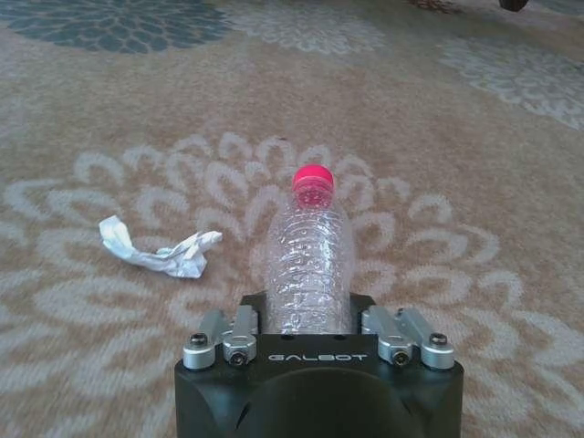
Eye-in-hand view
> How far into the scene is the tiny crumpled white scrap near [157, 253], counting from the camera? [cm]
24.8 cm
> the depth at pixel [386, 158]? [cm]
39.7 cm
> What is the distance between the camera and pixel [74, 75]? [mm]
429 mm
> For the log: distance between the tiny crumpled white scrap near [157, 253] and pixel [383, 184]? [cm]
22.7 cm
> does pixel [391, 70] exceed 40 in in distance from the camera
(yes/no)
no
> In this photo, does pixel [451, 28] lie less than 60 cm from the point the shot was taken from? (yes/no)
no
